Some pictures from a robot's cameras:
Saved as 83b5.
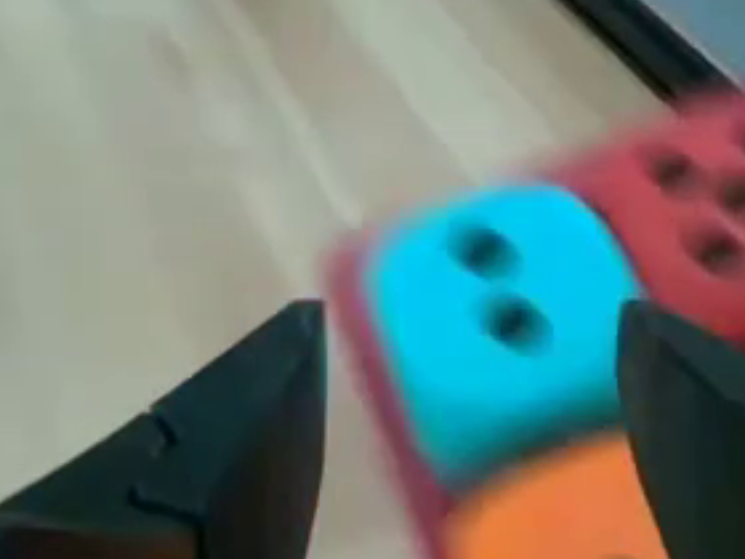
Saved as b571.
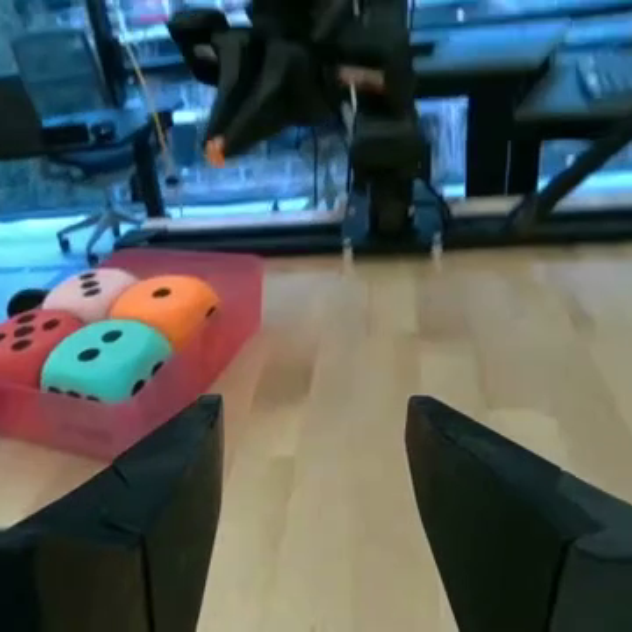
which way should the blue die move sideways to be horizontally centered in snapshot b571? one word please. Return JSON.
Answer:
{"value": "right"}
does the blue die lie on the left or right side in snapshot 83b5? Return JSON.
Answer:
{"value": "right"}
